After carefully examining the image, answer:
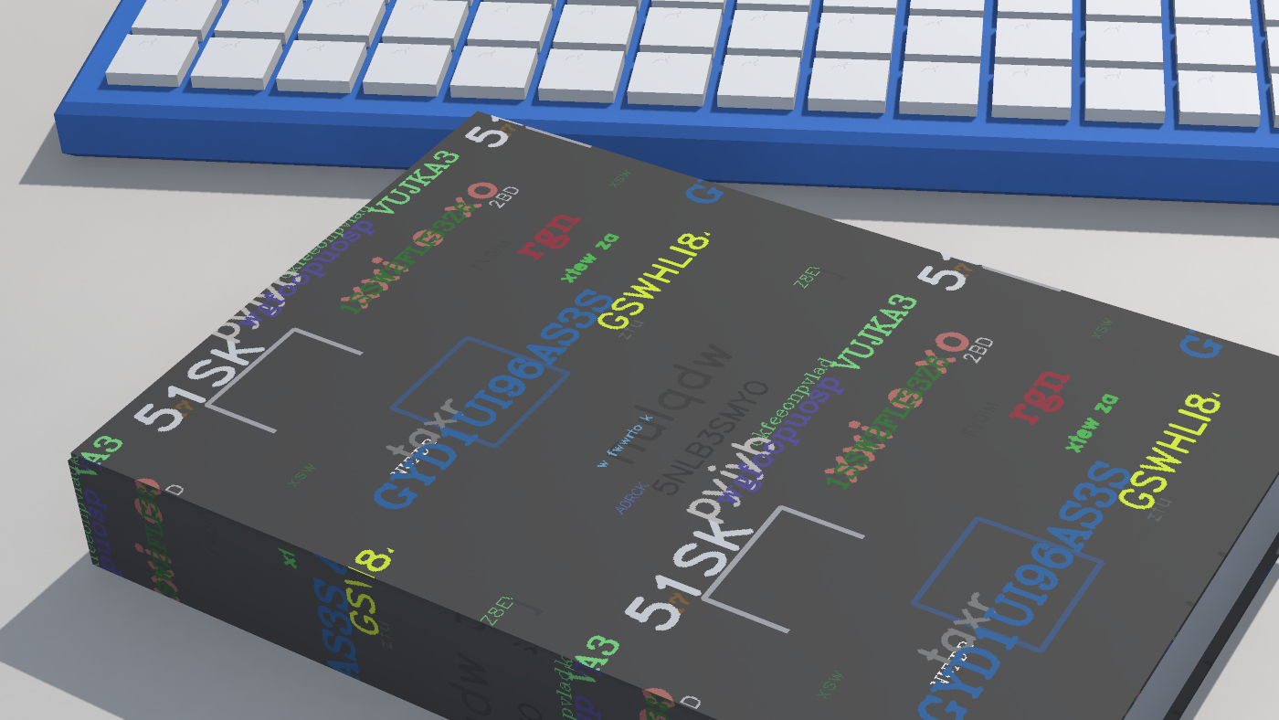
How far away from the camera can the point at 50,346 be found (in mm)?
501

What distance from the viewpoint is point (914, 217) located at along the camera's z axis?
0.52 metres

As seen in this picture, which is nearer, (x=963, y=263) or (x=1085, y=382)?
(x=1085, y=382)

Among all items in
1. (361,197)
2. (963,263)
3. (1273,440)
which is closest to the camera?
(1273,440)

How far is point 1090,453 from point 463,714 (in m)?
0.11

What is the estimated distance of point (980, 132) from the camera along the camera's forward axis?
1.711 feet

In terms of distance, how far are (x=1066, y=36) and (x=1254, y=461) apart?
151mm

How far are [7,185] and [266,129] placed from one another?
58 millimetres

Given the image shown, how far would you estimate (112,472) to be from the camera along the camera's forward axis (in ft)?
1.42

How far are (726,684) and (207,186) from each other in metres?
0.21

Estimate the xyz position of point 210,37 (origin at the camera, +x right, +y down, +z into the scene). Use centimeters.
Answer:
(-9.4, -7.1, 56.0)

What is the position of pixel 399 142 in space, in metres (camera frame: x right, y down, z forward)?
(-0.051, -0.046, 0.539)

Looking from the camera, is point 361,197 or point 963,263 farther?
point 361,197

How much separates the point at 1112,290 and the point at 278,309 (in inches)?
6.41

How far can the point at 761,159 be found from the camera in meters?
0.53

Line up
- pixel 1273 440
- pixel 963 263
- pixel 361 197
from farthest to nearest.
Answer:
pixel 361 197, pixel 963 263, pixel 1273 440

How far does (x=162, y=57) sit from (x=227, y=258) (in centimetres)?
5.8

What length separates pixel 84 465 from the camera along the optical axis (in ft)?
1.42

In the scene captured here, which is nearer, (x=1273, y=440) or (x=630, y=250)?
(x=1273, y=440)

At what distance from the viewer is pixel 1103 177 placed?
0.52 metres

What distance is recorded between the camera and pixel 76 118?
1.794 feet

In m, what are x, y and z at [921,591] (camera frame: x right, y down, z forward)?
(0.044, 0.036, 0.399)

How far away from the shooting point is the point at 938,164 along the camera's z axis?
524 mm
